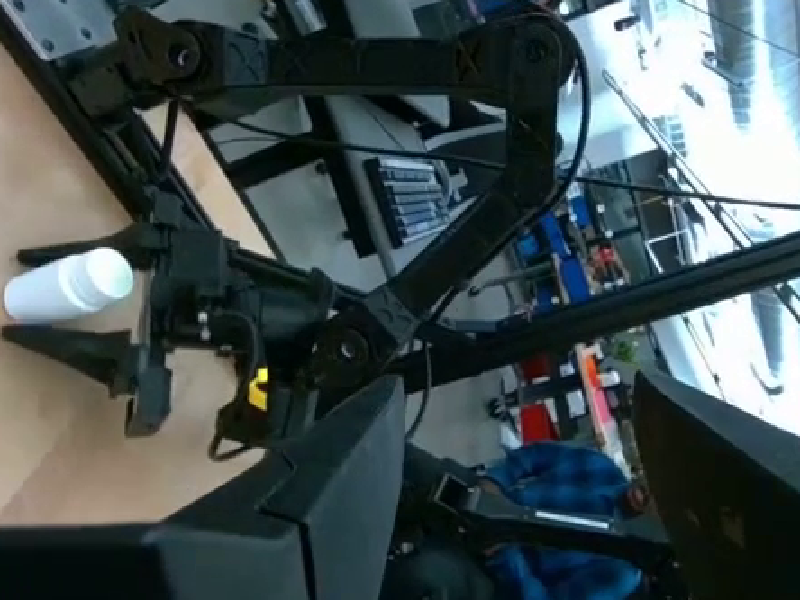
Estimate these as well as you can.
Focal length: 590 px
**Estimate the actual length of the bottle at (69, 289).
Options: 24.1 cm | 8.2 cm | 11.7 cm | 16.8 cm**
8.2 cm

